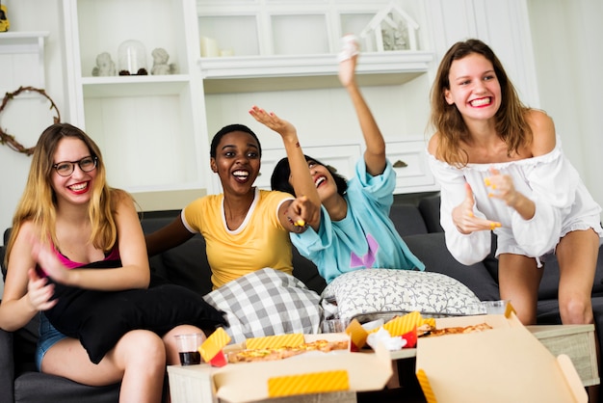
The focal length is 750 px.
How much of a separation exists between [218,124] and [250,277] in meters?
1.70

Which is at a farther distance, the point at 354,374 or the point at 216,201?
the point at 216,201

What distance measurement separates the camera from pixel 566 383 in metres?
1.36

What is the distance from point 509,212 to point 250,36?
2064 mm

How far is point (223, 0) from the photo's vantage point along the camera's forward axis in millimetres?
3697

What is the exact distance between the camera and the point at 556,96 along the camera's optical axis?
13.8ft

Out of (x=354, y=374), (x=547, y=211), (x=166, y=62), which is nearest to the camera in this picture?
(x=354, y=374)

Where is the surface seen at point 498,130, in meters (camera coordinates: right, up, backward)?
(0.55, 0.20, -2.10)

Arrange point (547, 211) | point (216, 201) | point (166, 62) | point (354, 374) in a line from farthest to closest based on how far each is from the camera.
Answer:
point (166, 62) → point (216, 201) → point (547, 211) → point (354, 374)

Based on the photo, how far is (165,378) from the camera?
1919 millimetres

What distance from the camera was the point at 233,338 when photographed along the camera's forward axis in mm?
1984

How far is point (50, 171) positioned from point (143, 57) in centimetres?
149

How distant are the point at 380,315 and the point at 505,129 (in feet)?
2.05

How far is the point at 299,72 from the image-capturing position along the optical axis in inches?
138

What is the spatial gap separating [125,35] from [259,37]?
65cm

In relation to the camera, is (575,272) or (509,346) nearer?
(509,346)

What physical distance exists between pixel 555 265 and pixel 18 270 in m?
1.83

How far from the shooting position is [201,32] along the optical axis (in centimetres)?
369

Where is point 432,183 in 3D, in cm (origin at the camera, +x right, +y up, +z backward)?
(62, 8, -354)

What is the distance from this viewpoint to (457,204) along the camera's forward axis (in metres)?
2.10

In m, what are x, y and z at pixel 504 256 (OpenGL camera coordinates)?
(0.59, -0.16, -2.19)

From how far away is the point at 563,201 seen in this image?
195cm
